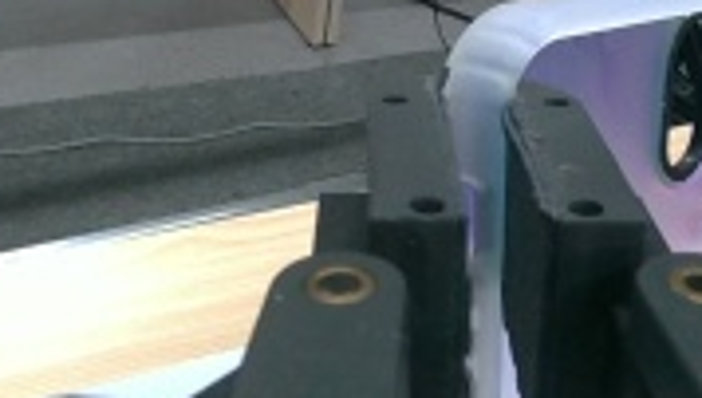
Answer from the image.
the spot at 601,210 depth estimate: 8 centimeters
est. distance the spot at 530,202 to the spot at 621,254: 1 centimeter
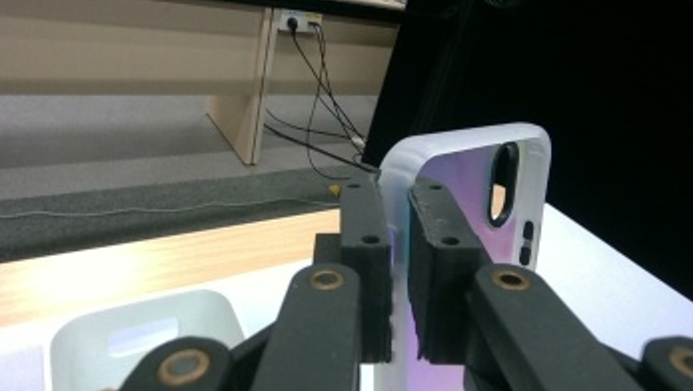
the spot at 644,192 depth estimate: 107 centimeters
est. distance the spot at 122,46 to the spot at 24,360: 133 centimeters
